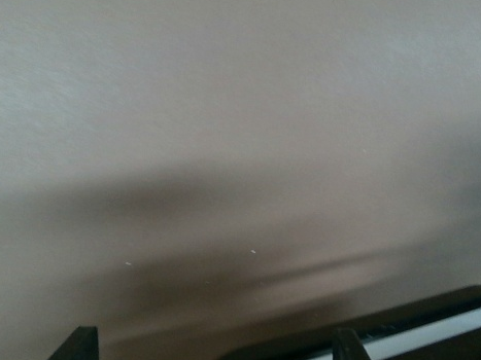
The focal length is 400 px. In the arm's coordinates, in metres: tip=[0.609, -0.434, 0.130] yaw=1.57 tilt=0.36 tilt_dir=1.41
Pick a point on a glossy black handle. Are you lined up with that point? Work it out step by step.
Glossy black handle: pixel (274, 356)
Going straight down, the gripper lands at: (162, 248)
Error right in the picture ≈ 0.045 m
Error up in the picture ≈ -0.042 m
Picture right, in the arm's axes = (cos(yaw), sin(yaw)) = (cos(1.57), sin(1.57)) = (0.001, 1.000)
Picture up, in the arm's axes = (-sin(yaw), cos(yaw)) = (-1.000, 0.001)
Move = error right * picture right + error up * picture up = 0.045 * (0.001, 1.000) + (-0.042) * (-1.000, 0.001) = (0.042, 0.045) m
Goal = tip + move = (0.609, -0.434) + (0.042, 0.045) = (0.651, -0.389) m
Length of the move = sqrt(0.042^2 + 0.045^2) = 0.062 m
Lined up (within 0.02 m)? 0.062 >= 0.02, so no
